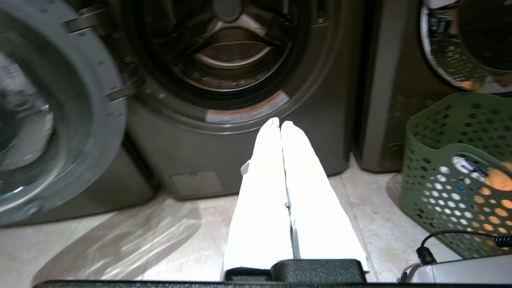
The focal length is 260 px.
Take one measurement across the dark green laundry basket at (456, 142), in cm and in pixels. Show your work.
Real size ~ 34.8 cm
Edge pixels: (456, 93), (456, 229)
Size in the image = 229 - 93 = 136 px
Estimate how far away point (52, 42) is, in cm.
48.1
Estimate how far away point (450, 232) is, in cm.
62.8
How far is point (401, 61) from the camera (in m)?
0.629
